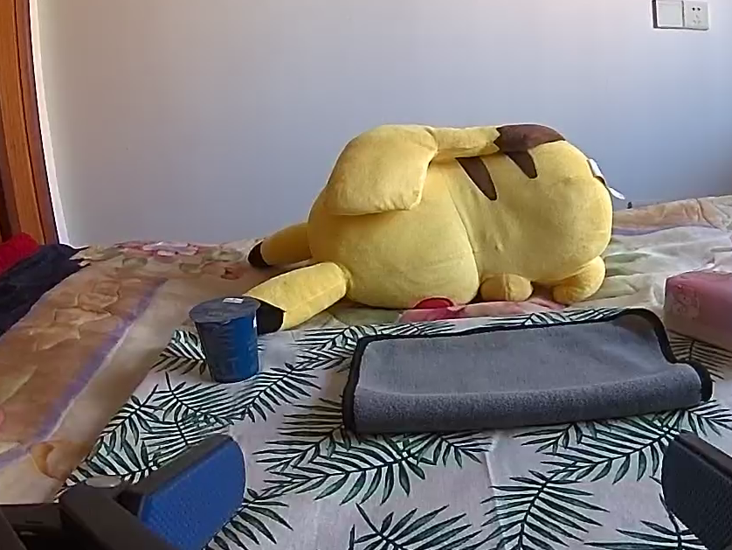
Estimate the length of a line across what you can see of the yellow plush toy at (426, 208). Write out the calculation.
Actual span ≈ 21.5 cm
Opposite edges: (419, 126), (435, 298)
Span in the image = √((435 − 419)² + (298 − 126)²) = 173 px
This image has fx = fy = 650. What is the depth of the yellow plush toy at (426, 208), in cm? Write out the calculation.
Distance = focal length × actual span ÷ span in the image = 650 × 21.5 ÷ 173 = 80.8 cm
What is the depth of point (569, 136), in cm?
178.7
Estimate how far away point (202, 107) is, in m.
1.707
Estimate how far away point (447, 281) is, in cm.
78.0
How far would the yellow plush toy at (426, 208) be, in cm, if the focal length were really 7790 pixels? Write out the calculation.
Distance = focal length × actual span ÷ span in the image = 7790 × 21.5 ÷ 173 = 968.1 cm
